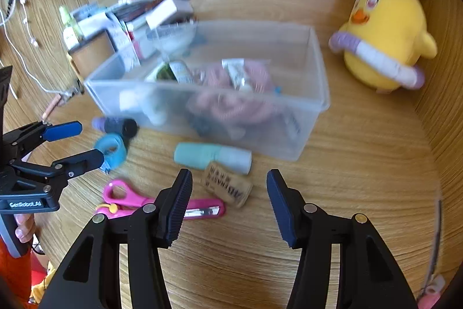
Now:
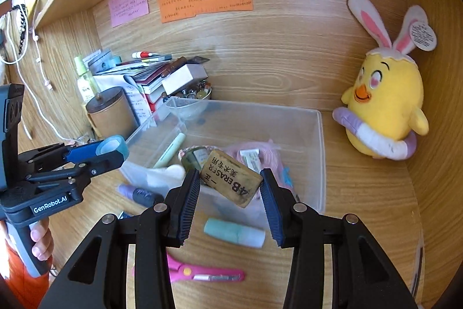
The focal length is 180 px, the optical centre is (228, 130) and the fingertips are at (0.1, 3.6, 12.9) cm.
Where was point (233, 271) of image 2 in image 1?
[209, 203]
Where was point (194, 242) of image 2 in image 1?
[163, 172]
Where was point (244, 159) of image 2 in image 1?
[227, 70]
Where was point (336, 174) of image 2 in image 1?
[338, 101]
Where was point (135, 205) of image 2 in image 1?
[106, 136]
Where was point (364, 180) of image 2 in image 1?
[370, 111]
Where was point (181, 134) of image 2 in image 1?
[163, 63]
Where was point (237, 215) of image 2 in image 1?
[217, 133]
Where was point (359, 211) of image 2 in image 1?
[367, 141]
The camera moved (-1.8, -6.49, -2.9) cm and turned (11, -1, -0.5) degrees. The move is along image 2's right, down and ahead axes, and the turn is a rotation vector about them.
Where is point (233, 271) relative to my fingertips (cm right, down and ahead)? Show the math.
Match in image 1: (209, 203)
Lens distortion: too large to triangulate
Depth by eye ≈ 14.6 cm
Right of the camera ≈ 0.6 cm
Down from the camera ≈ 14.9 cm
From the fingertips = (right, down, depth) − fingertips = (0.6, 14.9, 14.6) − (0.1, 3.6, 12.9) = (0.5, 11.3, 1.7) cm
Would the fingertips close on that exact spot? no
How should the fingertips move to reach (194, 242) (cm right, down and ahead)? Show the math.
Match in image 1: (163, 172)
Lens distortion: too large to triangulate
Depth by eye ≈ 18.3 cm
Right of the camera ≈ -4.1 cm
Down from the camera ≈ 13.6 cm
From the fingertips = (right, down, depth) − fingertips = (-4.1, 13.6, 18.3) − (0.1, 3.6, 12.9) = (-4.2, 10.0, 5.4) cm
Would the fingertips close on that exact spot? no
